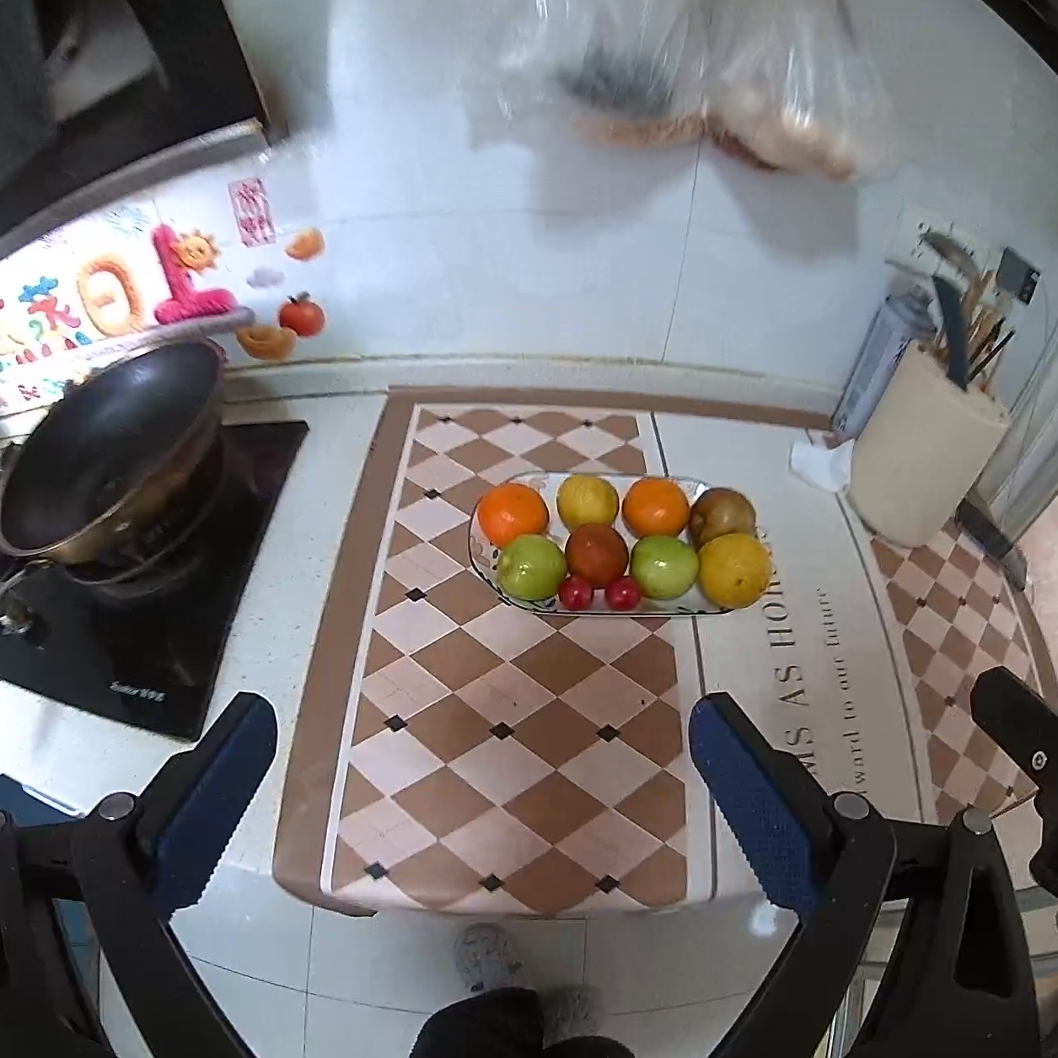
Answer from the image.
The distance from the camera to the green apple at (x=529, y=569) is 0.409 meters.
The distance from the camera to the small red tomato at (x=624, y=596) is 0.405 meters.
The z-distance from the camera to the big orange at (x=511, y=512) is 0.442 meters.
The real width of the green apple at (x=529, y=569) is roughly 0.057 meters.
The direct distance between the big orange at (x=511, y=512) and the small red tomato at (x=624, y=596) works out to 0.120 meters.
